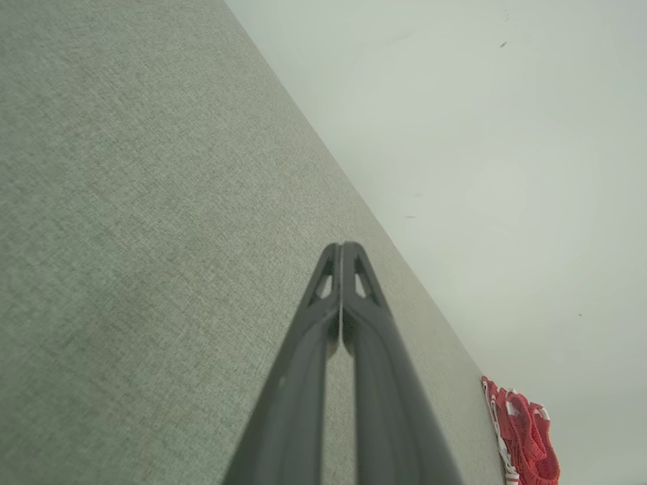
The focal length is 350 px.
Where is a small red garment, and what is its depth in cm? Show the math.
Position in the image: (524, 435)
Edge pixels: (498, 436), (550, 422)
Size in pixels = √((550 − 498)² + (436 − 422)²) = 54 px
Physical size ≈ 8.3 cm
Depth = focal length × physical size ÷ size in pixels = 350 × 8.3 ÷ 54 = 53.8 cm
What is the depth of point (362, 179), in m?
0.62
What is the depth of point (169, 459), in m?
0.14
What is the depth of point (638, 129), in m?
0.51
